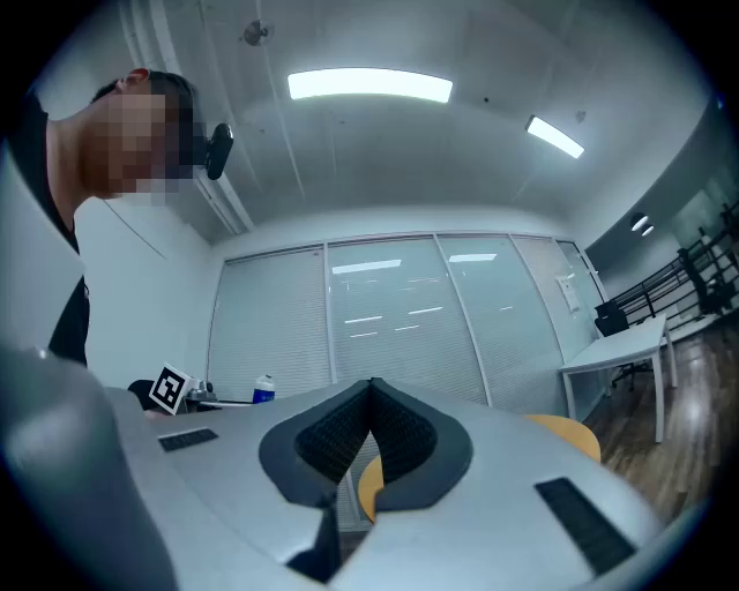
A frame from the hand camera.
(1) pixel (x=403, y=239) vs pixel (x=514, y=166), which is further away
Solution: pixel (x=514, y=166)
(2) Tell me the distance from the viewpoint to pixel (x=502, y=318). Report lengths in m. Digits only.
Solution: 1.35
(3) Need depth of pixel (x=314, y=171) from the camera. Report lengths in m. Digits only.
Solution: 1.83
(4) Estimate, in the real 3D scene, the distance from pixel (x=502, y=318) to pixel (x=337, y=231). Report lengths in m. Digits only.
Solution: 1.77
(5) how far away is pixel (x=337, y=231) from the camera in this shot
Report lengths in m. Digits only.
Solution: 1.66
(6) distance from camera to pixel (x=351, y=345)? Report lengths in m. Digits only.
Solution: 1.24
(7) Please report the distance between the lens and pixel (x=407, y=217). Report lengths in m. Digits only.
Solution: 1.79
(8) What is the Euclidean distance between pixel (x=407, y=217) and pixel (x=314, y=171)? Report lengths in m. Digits only.
Solution: 1.27
